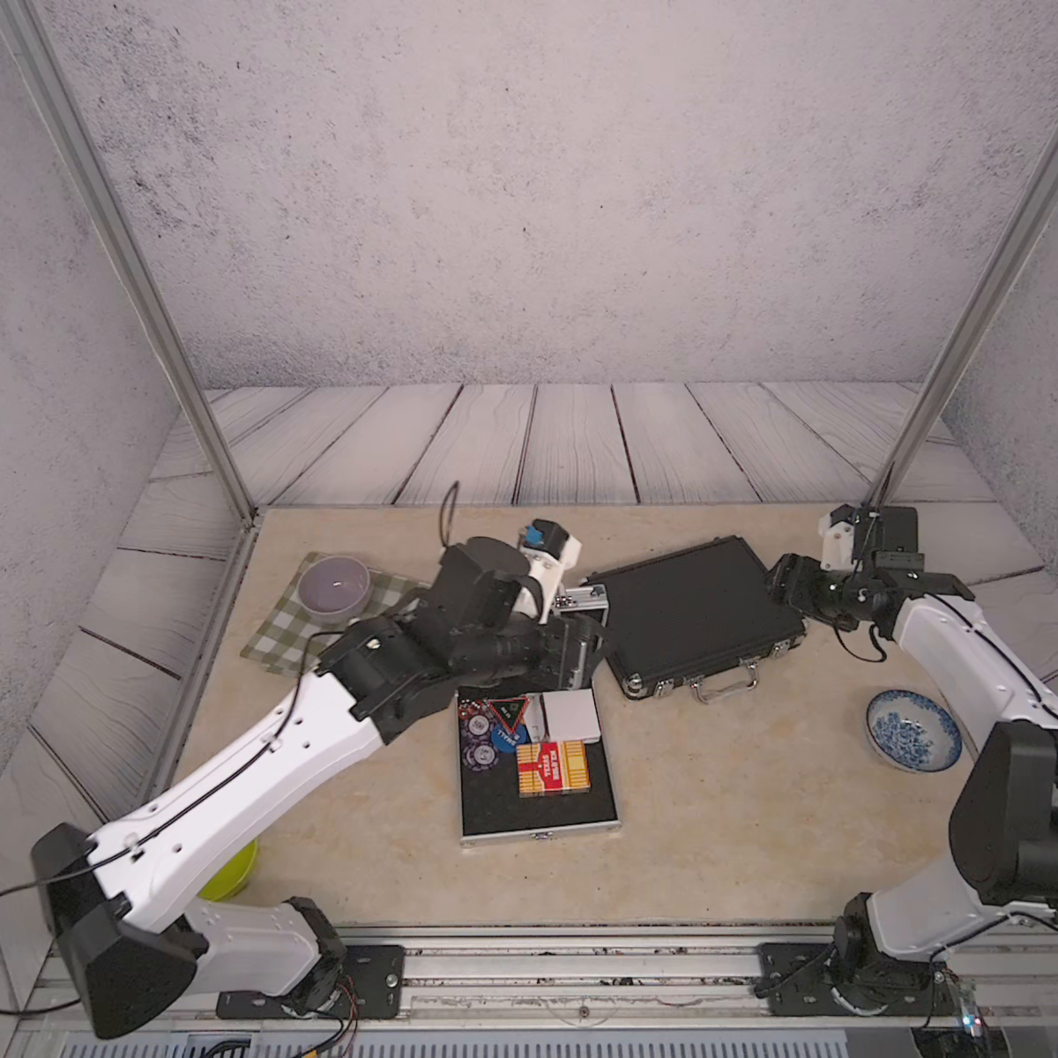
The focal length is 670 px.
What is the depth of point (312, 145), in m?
0.817
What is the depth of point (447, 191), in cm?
86.0
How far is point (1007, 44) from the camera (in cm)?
74.2
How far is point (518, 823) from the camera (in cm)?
84.2
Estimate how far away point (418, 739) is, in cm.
94.0
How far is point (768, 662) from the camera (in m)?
1.006
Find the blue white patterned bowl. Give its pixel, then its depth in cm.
(900, 730), 93.4 cm
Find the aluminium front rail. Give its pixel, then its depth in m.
(561, 985), 0.757 m
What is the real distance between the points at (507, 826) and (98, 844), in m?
0.515
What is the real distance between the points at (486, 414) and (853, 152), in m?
0.617
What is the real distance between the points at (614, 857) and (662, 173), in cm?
86.6
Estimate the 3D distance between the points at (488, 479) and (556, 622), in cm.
66.9
